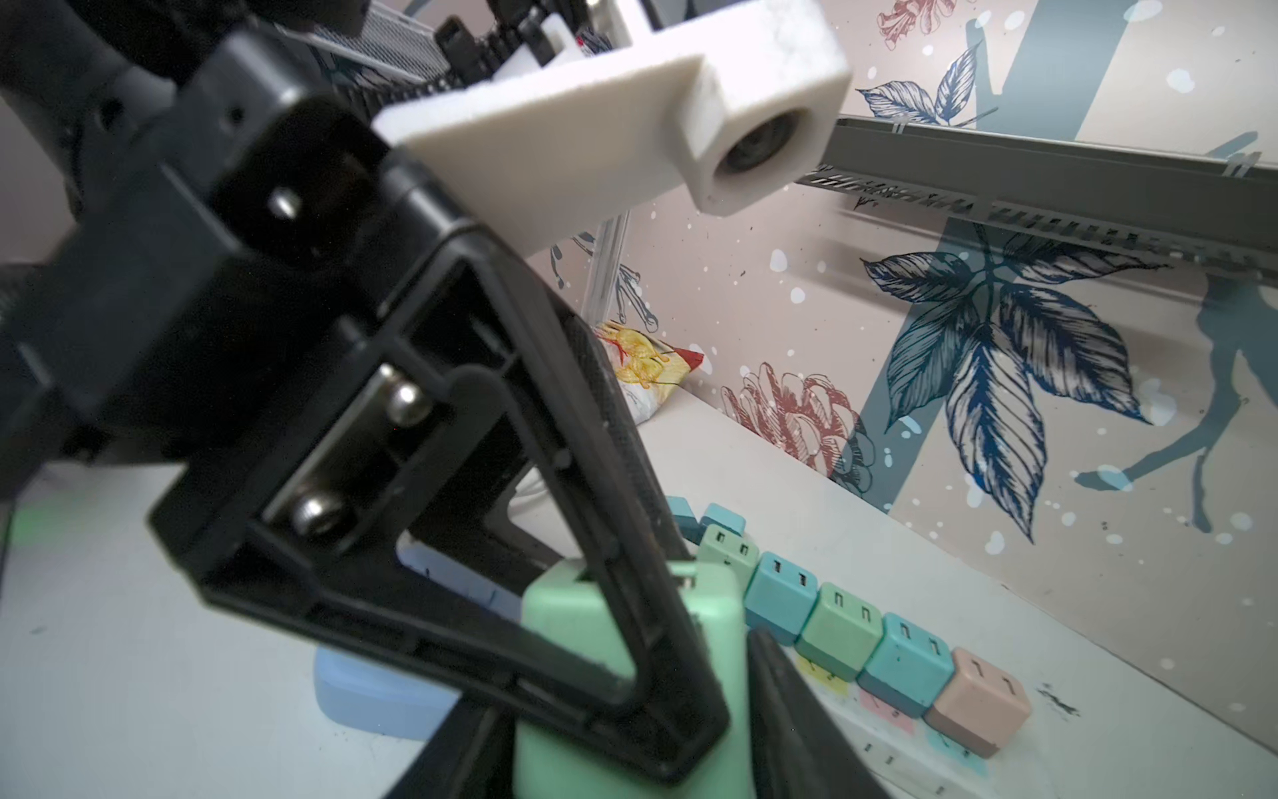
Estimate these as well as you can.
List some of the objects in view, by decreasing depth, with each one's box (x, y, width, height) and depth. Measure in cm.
1. teal plastic block: [700, 503, 46, 33], 44.2 cm
2. teal plastic block: [744, 552, 74, 93], 30.5 cm
3. teal plastic block: [795, 582, 88, 100], 29.2 cm
4. teal plastic block: [858, 613, 97, 97], 28.0 cm
5. pink plastic block: [925, 648, 106, 110], 27.0 cm

